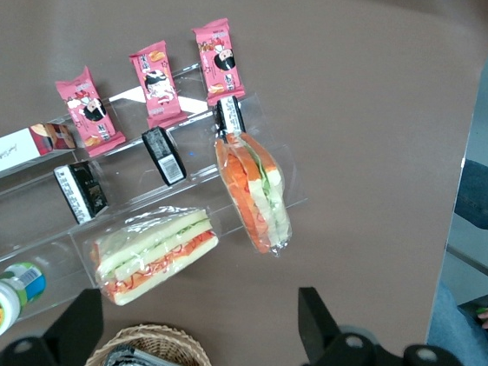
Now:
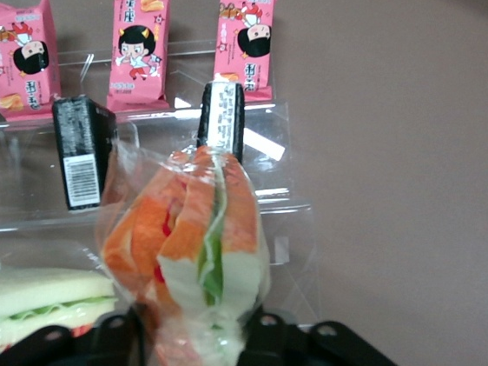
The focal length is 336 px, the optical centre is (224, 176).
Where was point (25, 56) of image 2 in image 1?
[91, 111]
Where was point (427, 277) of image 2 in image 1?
[362, 165]
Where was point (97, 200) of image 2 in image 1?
[182, 176]
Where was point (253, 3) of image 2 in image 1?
[217, 37]
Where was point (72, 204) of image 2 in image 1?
[170, 182]
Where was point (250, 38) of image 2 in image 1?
[222, 59]
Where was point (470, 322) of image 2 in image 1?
[392, 183]
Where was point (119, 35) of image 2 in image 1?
[143, 80]
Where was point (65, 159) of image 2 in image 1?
[159, 161]
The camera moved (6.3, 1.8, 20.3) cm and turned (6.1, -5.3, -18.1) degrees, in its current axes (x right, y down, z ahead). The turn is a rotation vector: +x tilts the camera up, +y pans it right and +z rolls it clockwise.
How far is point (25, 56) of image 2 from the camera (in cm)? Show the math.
In image 1: (91, 111)
Lens distortion: small
Without the rotation = (91, 111) rotated by (-6.1, 5.3, 18.1) degrees = (147, 117)
Shift in x = 147 - 25 = 122 px
Pixels from centre = 147 - 224 = -77 px
Depth = (focal length × move right - pixels from centre × move ahead) / shift = (336 × 6.3 - (-77) × 20.3) / 122 = (2116.8 - (-1563.1)) / 122 = 3679.9 / 122 = 30.2 cm
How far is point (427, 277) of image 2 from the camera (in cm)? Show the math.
In image 1: (362, 165)
Lens distortion: small
Without the rotation = (362, 165) rotated by (-6.1, 5.3, 18.1) degrees = (391, 251)
Shift in x = 391 - 427 = -36 px
Pixels from centre = 391 - 224 = 167 px
Depth = (focal length × move right - pixels from centre × move ahead) / shift = (336 × 6.3 - 167 × 20.3) / (-36) = (2116.8 - 3390.1) / (-36) = -1273.3 / (-36) = 35.4 cm
